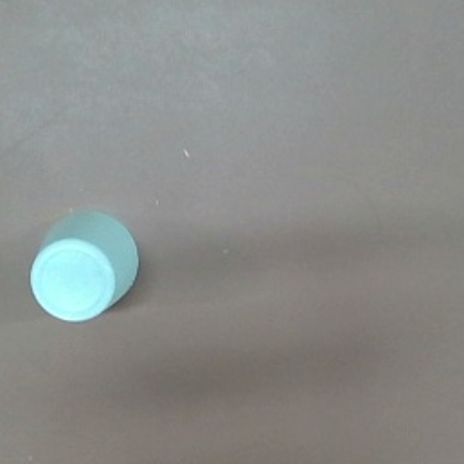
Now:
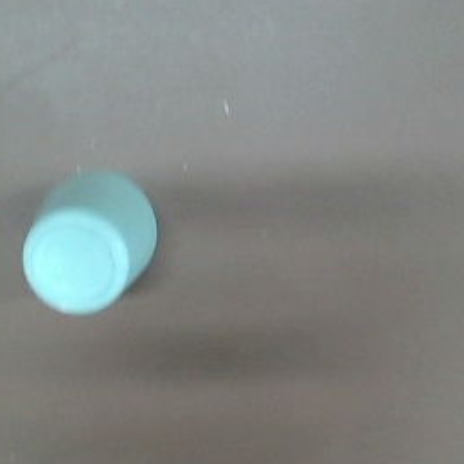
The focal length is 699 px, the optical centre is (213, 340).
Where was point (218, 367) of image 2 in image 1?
[198, 367]
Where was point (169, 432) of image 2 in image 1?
[162, 427]
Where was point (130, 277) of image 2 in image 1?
[118, 292]
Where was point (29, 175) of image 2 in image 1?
[32, 218]
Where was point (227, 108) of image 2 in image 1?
[187, 154]
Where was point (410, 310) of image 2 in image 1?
[354, 307]
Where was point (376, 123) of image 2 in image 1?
[308, 156]
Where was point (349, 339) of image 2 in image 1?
[306, 335]
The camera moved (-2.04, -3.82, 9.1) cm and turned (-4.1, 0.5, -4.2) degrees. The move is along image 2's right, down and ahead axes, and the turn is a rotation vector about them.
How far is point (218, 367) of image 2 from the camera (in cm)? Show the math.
Same point in image 1: (198, 367)
Lens distortion: small
With the camera's turn undone = (198, 367) rotated by (4.1, -0.5, 4.2) degrees = (192, 316)
Disparity in y = 316 − 367 = -51 px
Pixels from centre = 316 − 340 = -24 px
Depth = (focal length × move down − pixels from centre × move ahead) ÷ disparity = (699 × (-3.82) − (-24) × 9.1) ÷ (-51) = (-2670.18 − (-218.4)) ÷ (-51) = -2451.78 ÷ (-51) = 48.1 cm
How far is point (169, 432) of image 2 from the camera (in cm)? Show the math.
Same point in image 1: (162, 427)
Lens distortion: small
With the camera's turn undone = (162, 427) rotated by (4.1, -0.5, 4.2) degrees = (152, 372)
Disparity in y = 372 − 432 = -60 px
Pixels from centre = 372 − 340 = 32 px
Depth = (focal length × move down − pixels from centre × move ahead) ÷ disparity = (699 × (-3.82) − 32 × 9.1) ÷ (-60) = (-2670.18 − 291.2) ÷ (-60) = -2961.38 ÷ (-60) = 49.4 cm
